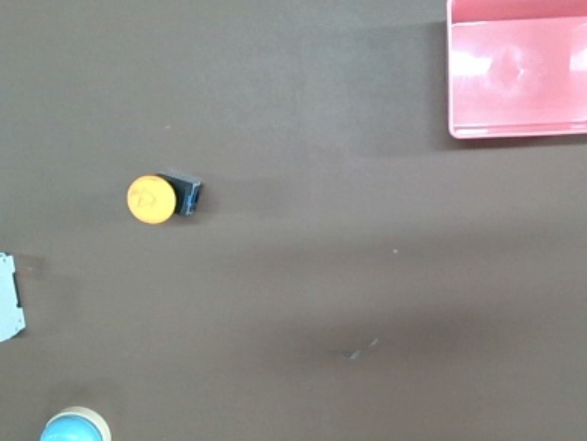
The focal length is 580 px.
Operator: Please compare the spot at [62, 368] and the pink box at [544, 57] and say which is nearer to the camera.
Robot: the pink box at [544, 57]
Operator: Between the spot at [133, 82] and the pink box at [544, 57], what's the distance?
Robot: 37 centimetres
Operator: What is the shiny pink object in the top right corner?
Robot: It's an open pink box or bin, partly out of view.
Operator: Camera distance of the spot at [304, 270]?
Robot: 56 centimetres
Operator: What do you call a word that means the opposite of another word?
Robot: It's called an antonym.
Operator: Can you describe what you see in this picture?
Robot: I see a dull grey-brown surface with a few objects spread over it, some of them cut off by the edges of the view.
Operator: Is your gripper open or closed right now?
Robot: I can't tell, because no part of my gripper is visible in this picture.
